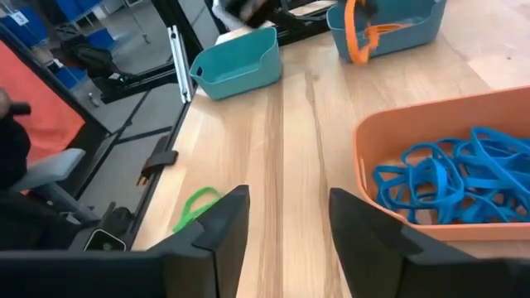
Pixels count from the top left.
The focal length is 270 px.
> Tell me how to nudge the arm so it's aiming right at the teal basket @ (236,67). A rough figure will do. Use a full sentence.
To center the teal basket @ (236,67) on the tool axis, the gripper moves 7 centimeters left and 2 centimeters up.
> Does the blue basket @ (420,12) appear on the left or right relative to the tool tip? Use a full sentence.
To reach the blue basket @ (420,12), the hand has to go right.
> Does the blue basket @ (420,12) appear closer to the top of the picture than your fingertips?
Yes.
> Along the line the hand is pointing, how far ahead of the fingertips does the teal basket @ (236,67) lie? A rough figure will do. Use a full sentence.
Depth-wise, along the approach, the teal basket @ (236,67) lies in front of the fingers by 44 centimeters.
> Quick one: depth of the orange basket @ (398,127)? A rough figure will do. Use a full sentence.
The depth at the orange basket @ (398,127) is 24 centimeters.
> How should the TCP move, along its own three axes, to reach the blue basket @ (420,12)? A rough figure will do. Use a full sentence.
In the end effector's own frame, reaching the blue basket @ (420,12) takes a move of 23 centimeters right, 11 centimeters up and 37 centimeters forward.
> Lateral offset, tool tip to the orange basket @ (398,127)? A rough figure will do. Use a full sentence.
Relative to the jaws, the side-to-side position of the orange basket @ (398,127) is 11 centimeters right.
